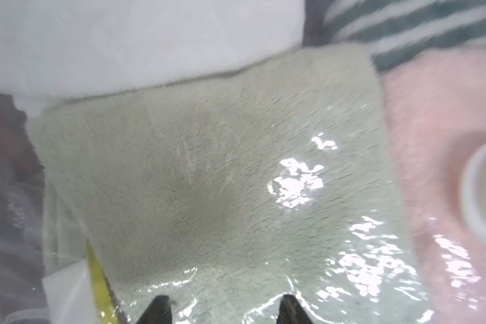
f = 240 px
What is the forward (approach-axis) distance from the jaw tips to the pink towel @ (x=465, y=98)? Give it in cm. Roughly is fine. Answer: The pink towel @ (x=465, y=98) is 7cm ahead.
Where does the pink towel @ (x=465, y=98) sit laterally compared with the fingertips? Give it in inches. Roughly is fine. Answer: Just about 5in to the right.
